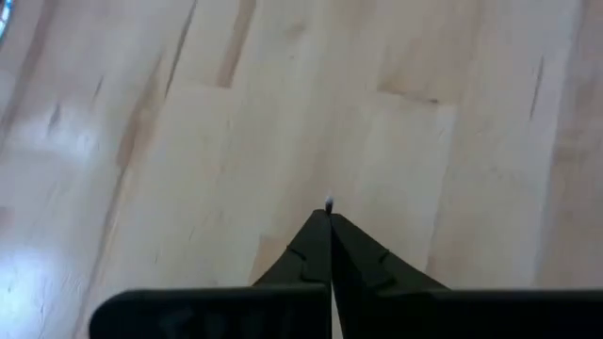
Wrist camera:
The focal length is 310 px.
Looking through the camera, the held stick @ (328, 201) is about 15 cm away.
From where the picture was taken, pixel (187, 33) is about 20 cm away.
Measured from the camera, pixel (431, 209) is 15 cm away.
